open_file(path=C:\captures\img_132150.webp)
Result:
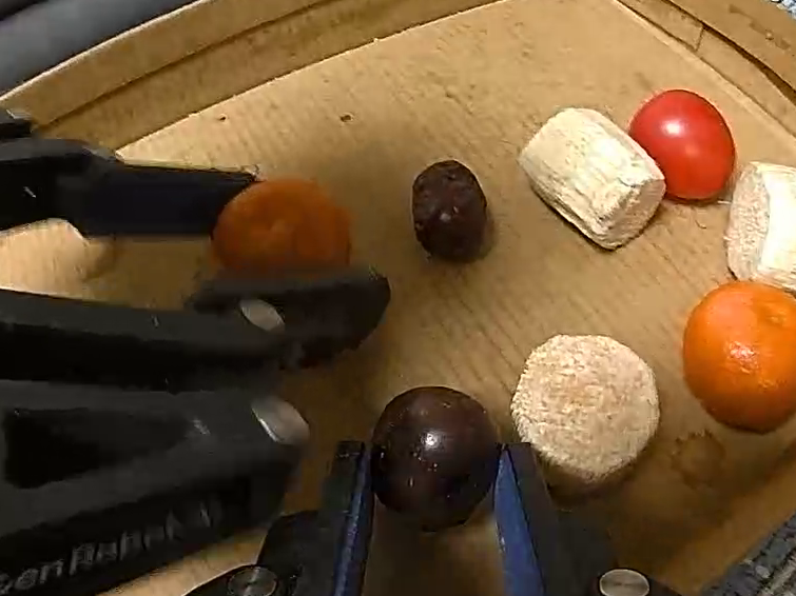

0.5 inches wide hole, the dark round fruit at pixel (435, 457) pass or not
No.
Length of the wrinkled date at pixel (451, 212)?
Around 1.1 inches.
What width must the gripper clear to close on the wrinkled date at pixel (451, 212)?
Around 0.7 inches.
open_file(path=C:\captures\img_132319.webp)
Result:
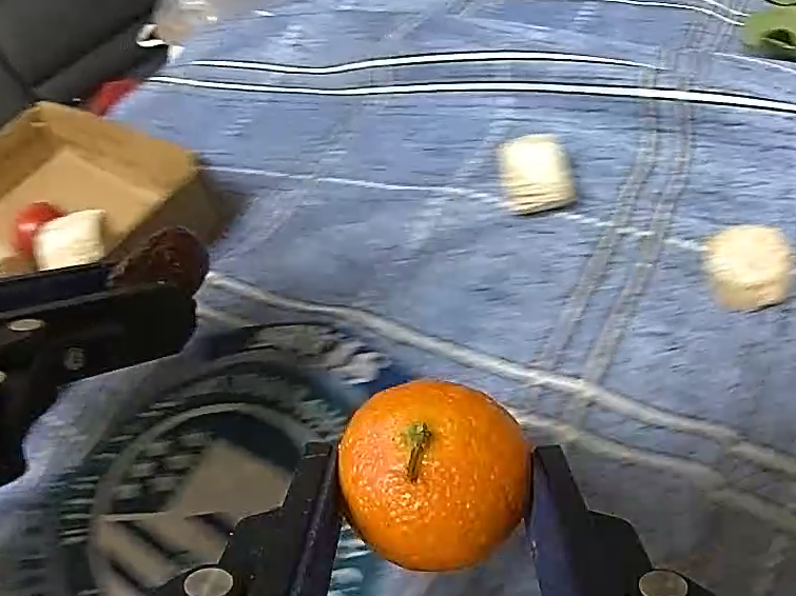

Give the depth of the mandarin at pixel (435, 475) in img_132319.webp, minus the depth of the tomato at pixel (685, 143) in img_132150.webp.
-2.2 inches.
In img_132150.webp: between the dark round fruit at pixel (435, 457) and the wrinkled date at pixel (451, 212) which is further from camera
The wrinkled date.
